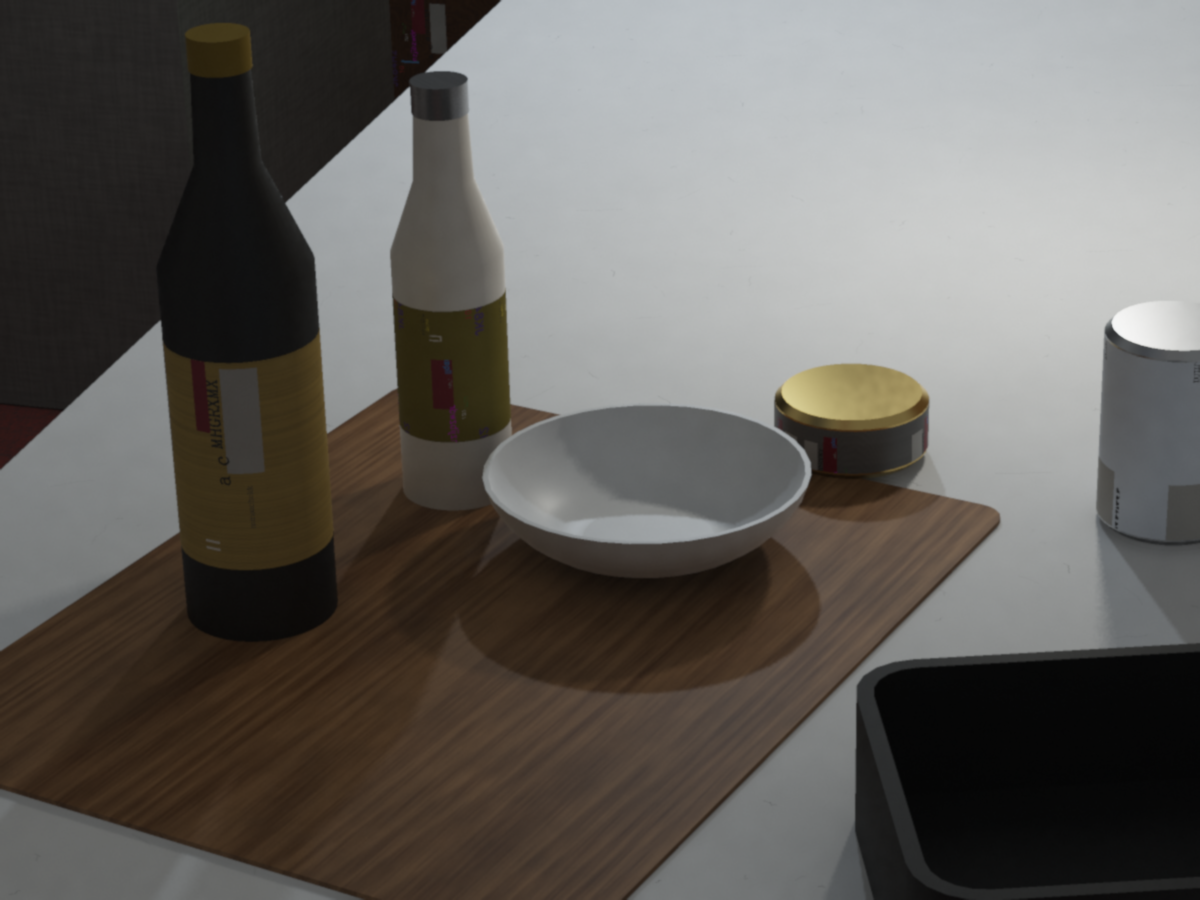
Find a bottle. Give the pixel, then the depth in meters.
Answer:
(448, 309), 1.635 meters

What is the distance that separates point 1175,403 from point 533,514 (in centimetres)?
33.6

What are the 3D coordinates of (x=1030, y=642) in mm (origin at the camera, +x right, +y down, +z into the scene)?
(211, 94, 1541)

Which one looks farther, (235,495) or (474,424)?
(474,424)

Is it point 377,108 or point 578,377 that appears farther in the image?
point 377,108

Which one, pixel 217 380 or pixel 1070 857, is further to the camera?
pixel 217 380

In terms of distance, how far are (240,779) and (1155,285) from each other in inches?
30.31

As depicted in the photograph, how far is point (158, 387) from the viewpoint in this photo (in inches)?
72.84

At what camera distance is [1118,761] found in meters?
1.41

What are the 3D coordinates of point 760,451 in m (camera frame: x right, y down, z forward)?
(0.085, 0.001, 1.673)

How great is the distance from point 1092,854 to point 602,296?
0.69 meters

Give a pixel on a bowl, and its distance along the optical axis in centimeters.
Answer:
(647,487), 168.7 centimeters

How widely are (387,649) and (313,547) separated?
2.45 inches

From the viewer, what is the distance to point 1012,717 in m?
1.40

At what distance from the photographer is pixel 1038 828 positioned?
1.38m

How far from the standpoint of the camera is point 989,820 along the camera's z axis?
1388mm

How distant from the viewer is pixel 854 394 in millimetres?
1723

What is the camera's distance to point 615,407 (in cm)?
169.9

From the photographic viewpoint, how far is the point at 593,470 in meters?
1.69
